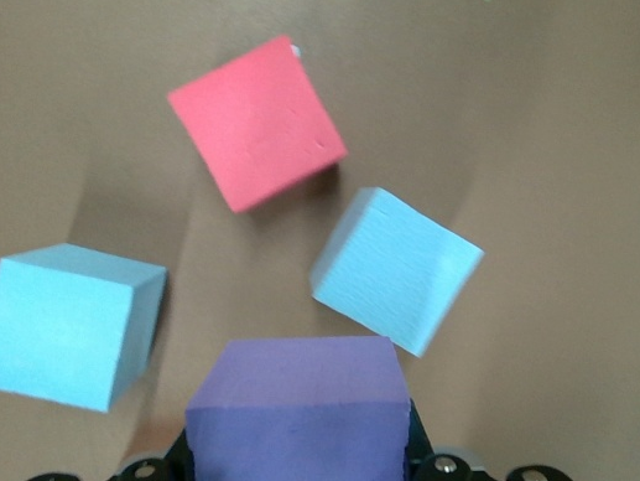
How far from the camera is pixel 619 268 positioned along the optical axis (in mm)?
289

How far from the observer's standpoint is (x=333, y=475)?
12.4 cm

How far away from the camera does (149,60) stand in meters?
0.266

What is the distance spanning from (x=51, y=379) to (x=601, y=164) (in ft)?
1.050

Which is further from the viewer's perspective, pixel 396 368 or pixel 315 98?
pixel 315 98

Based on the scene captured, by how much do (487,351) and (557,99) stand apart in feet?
0.515

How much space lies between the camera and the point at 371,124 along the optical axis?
275mm

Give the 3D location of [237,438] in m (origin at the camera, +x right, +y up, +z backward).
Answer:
(-0.021, -0.051, -0.123)

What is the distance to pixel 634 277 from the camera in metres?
0.290

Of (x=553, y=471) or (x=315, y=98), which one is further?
(x=315, y=98)

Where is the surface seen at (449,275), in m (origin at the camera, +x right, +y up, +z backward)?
(0.062, -0.017, -0.226)

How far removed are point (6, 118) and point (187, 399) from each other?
0.186 meters

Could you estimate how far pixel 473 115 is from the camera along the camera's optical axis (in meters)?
0.277

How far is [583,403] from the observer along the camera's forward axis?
297 millimetres

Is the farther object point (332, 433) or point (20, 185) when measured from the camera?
point (20, 185)

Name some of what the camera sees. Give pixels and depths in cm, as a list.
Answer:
- purple block (296, 441): 12.4 cm
- red block (256, 122): 21.7 cm

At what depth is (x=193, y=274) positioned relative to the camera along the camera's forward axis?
0.915ft
